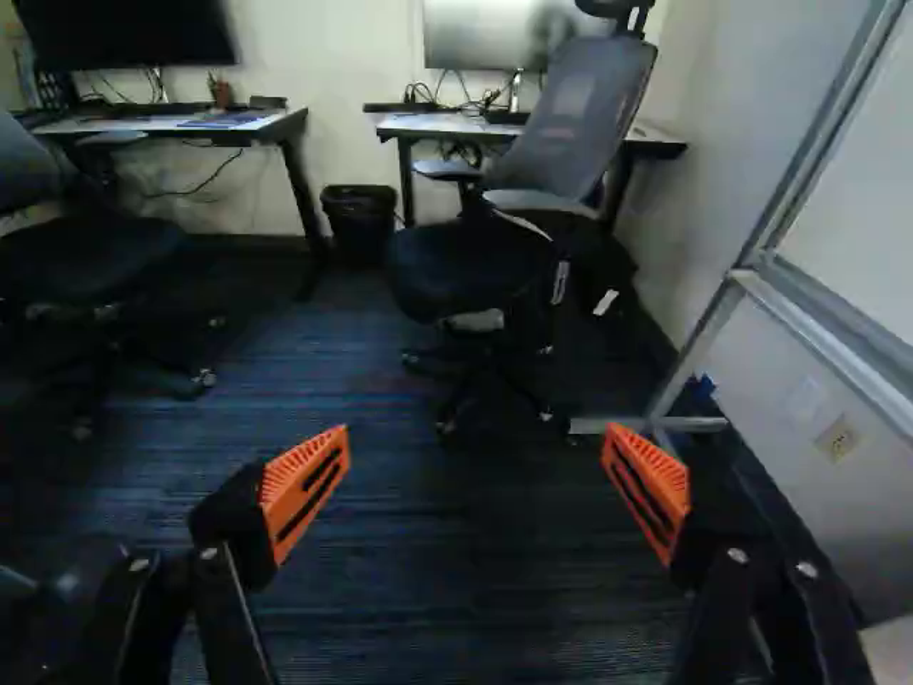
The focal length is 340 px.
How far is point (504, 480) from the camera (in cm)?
106.3
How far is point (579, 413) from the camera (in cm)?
124.0
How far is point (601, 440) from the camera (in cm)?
117.4
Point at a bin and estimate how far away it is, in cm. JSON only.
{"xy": [360, 216], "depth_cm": 173.8}
